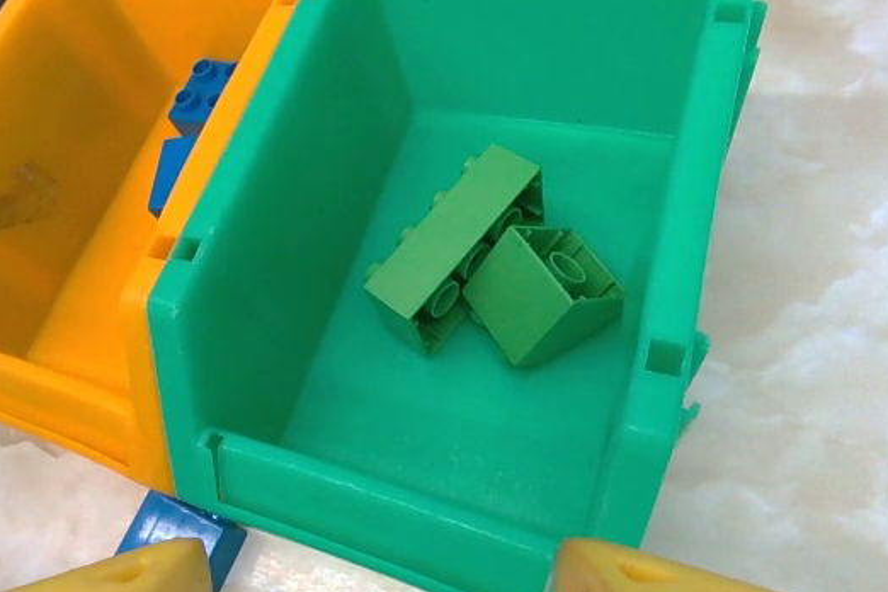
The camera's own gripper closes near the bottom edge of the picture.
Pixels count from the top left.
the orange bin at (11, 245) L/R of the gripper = left
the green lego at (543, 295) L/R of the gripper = right
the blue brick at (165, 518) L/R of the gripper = left
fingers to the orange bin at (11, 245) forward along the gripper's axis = 169 mm
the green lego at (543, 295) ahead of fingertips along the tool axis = 105 mm
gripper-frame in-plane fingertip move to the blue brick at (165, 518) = left 67 mm / down 75 mm
